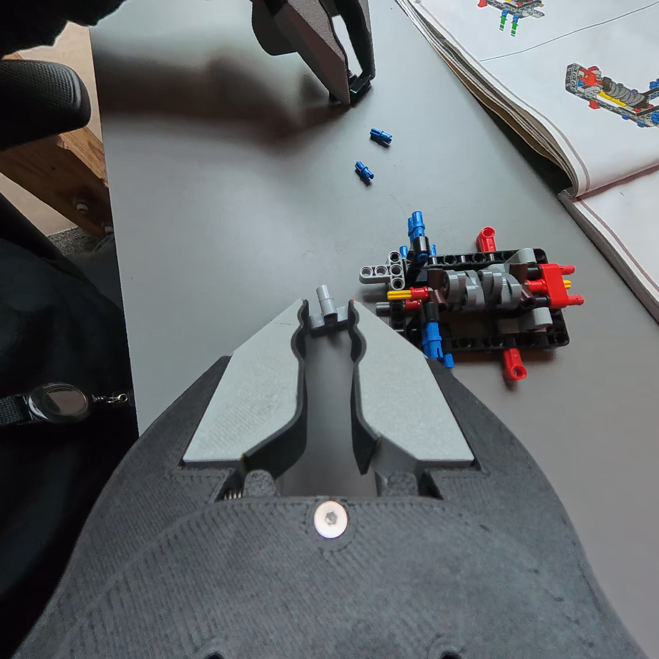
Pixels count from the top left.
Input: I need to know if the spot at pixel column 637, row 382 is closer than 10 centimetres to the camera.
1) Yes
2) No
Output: 2)
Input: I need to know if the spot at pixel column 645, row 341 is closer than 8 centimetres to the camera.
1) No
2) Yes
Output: 1)
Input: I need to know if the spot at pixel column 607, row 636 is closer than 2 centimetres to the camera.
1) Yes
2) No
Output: 2)
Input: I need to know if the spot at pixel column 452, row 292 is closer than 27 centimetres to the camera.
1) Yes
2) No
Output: 1)
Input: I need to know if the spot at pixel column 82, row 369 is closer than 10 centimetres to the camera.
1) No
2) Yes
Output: 1)
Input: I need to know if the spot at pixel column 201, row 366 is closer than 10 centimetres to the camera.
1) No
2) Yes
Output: 1)
